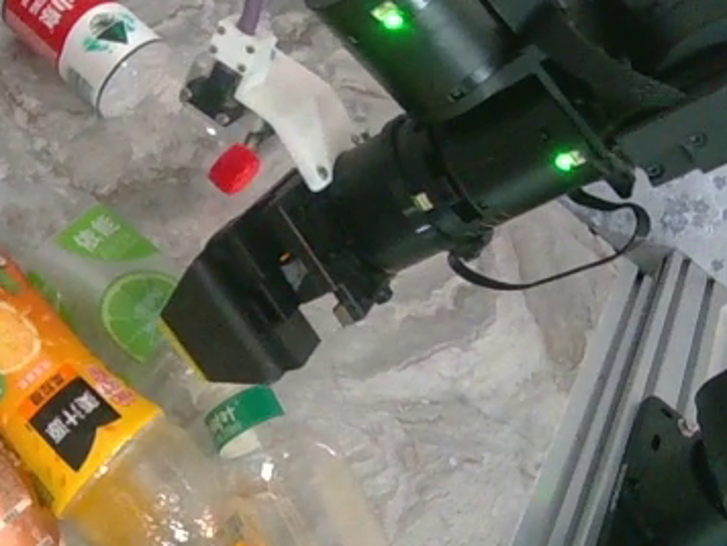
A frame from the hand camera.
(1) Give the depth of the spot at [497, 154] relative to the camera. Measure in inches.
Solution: 11.2 in
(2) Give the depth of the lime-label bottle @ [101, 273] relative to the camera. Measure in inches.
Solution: 15.4 in
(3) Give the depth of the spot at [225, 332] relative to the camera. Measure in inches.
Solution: 12.7 in
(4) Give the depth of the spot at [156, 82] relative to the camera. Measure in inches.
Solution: 20.8 in
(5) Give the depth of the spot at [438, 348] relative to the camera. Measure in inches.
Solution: 21.7 in
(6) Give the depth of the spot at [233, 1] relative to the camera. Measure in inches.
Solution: 26.7 in
